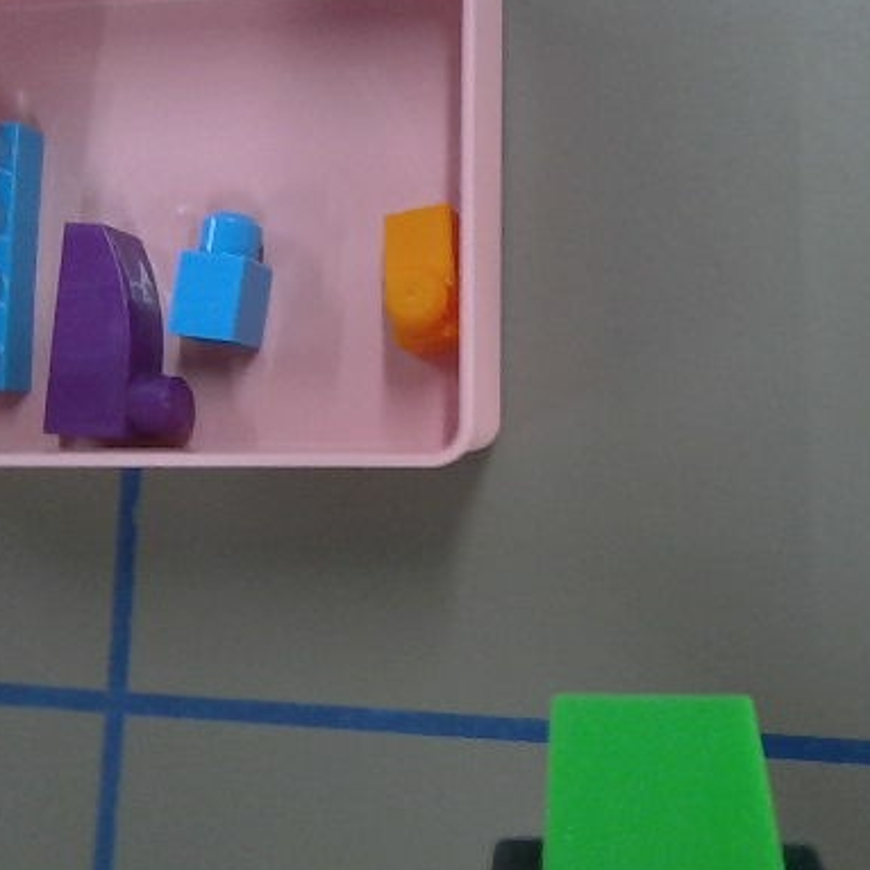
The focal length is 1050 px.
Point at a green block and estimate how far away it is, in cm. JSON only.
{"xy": [655, 778], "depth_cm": 15.4}
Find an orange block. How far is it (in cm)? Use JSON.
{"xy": [419, 285], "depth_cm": 42.5}
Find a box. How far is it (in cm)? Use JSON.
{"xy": [257, 35], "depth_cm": 51.3}
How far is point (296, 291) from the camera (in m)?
0.491
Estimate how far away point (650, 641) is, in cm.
44.9
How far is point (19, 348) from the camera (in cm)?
49.4
